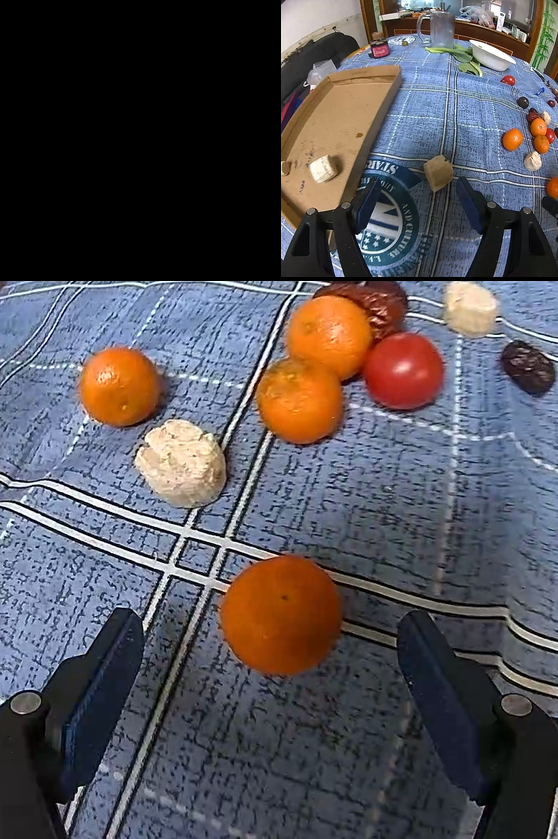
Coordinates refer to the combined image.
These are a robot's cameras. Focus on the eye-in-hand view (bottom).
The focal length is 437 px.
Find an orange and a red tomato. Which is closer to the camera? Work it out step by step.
Orange: at (281, 615), depth ≈ 10.9 cm
Red tomato: at (403, 371), depth ≈ 15.0 cm
Compare the depths: 10.9 < 15.0
Closer: orange
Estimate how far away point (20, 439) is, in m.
0.18
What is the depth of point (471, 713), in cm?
6.8
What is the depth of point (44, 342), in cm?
21.9
